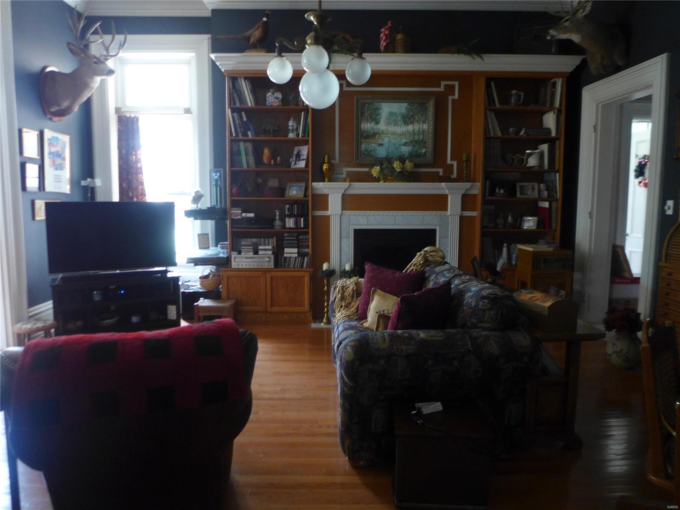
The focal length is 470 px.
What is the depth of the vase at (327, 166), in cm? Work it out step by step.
Opposite edges: (328, 153), (328, 182)
True size: about 29.6 cm
Size in pixels = 182 - 153 = 29 px
Distance = focal length * true size / size in pixels = 470 * 29.6 / 29 = 479.7 cm
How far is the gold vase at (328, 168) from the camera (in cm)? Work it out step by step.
Opposite edges: (327, 153), (327, 182)
True size: about 29.6 cm
Size in pixels = 182 - 153 = 29 px
Distance = focal length * true size / size in pixels = 470 * 29.6 / 29 = 479.7 cm
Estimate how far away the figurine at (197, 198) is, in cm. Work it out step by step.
Opposite edges: (201, 190), (192, 206)
True size: about 19.4 cm
Size in pixels = sqrt((201 - 192)^2 + (206 - 190)^2) = 18 px
Distance = focal length * true size / size in pixels = 470 * 19.4 / 18 = 506.6 cm
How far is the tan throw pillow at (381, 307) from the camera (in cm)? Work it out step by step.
Opposite edges: (385, 292), (373, 331)
True size: about 23.7 cm
Size in pixels = sqrt((385 - 373)^2 + (331 - 292)^2) = 41 px
Distance = focal length * true size / size in pixels = 470 * 23.7 / 41 = 271.7 cm
